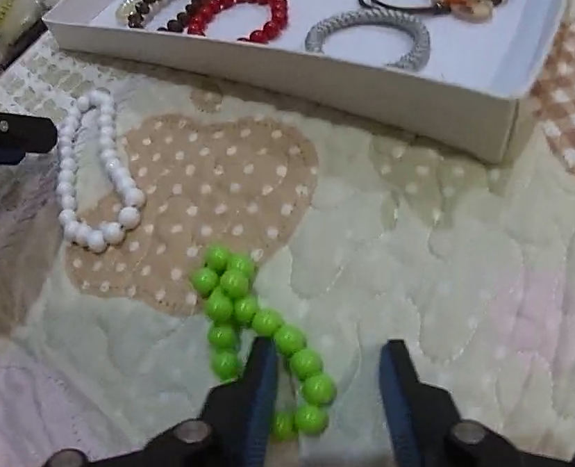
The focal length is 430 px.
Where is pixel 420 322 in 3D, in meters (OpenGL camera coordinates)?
(0.042, -0.028, -0.127)

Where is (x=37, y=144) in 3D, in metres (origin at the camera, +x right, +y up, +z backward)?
(-0.130, 0.046, -0.190)

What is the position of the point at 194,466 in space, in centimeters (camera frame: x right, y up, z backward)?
(-1.8, -4.3, -7.0)

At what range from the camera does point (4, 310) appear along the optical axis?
0.573ft

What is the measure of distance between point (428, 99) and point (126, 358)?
5.72 inches

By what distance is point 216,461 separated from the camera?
0.238 ft

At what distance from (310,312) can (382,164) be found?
2.51 inches

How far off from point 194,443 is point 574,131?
0.581 ft

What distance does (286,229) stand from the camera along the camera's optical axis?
15.6 cm

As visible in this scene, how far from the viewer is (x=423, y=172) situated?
0.504ft

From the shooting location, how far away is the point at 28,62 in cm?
29.5

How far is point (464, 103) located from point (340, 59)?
4.8 centimetres

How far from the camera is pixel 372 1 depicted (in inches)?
8.13

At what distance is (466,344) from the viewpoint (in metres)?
0.120

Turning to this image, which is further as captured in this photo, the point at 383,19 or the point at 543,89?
the point at 383,19

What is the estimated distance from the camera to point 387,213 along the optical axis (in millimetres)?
149

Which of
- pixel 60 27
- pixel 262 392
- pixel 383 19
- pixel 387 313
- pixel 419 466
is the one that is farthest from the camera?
pixel 60 27

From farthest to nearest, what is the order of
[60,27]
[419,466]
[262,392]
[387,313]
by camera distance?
[60,27] → [387,313] → [262,392] → [419,466]

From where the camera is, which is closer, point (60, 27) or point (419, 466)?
point (419, 466)

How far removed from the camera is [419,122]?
152mm

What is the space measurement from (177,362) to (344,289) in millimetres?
63

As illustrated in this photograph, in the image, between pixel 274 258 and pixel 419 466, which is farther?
pixel 274 258

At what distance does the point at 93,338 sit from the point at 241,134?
107 millimetres
